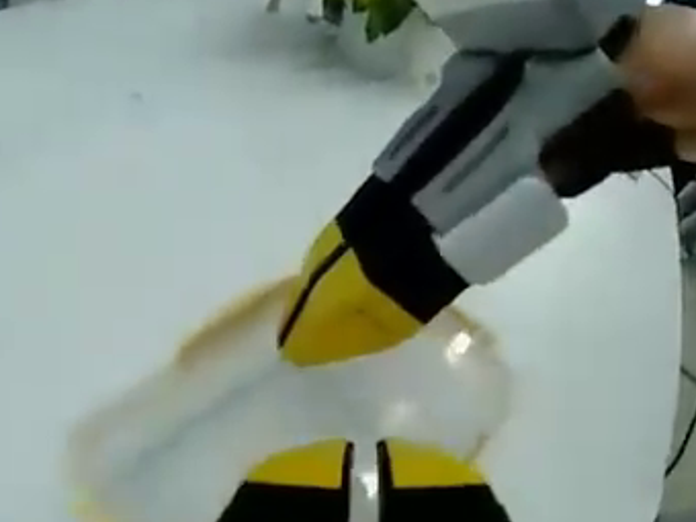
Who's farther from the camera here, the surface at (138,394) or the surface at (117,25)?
surface at (117,25)
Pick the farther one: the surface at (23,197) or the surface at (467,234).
surface at (23,197)
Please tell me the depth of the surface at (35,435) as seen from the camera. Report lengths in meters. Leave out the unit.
0.163
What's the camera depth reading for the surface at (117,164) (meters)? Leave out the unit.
0.321
